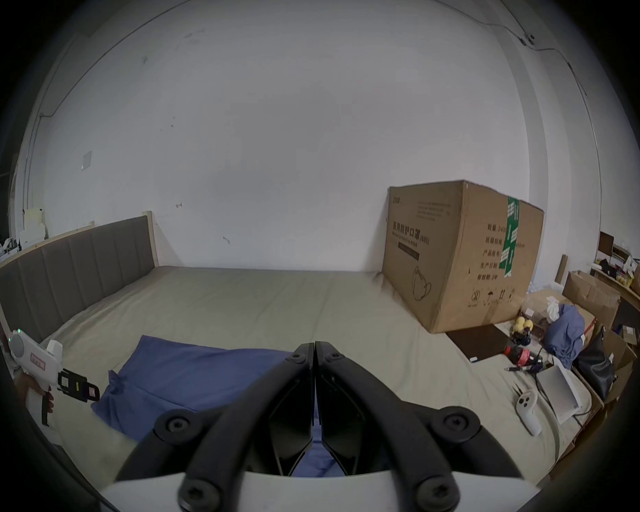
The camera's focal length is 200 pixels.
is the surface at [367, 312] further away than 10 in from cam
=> yes
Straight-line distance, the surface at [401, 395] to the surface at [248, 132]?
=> Roughly 50.6 in in a straight line.
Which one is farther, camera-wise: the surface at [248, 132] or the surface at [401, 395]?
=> The surface at [248, 132] is more distant.
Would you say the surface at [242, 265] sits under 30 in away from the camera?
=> no
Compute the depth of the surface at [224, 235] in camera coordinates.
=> Approximately 41.7 in.
